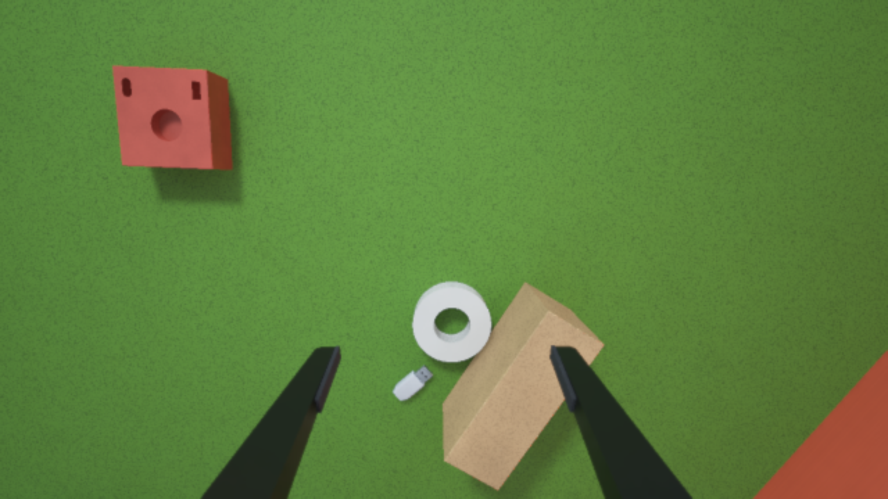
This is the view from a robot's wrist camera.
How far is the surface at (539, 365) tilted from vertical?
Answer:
90°
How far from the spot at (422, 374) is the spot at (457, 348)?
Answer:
4.5 centimetres
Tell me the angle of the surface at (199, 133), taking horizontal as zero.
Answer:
0°
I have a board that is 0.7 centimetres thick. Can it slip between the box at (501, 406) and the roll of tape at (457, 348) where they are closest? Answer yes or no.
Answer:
no
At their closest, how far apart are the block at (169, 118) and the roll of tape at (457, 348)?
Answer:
19.2 centimetres
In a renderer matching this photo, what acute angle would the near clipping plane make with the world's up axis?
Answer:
80°
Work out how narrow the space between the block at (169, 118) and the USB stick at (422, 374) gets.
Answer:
23.4 centimetres
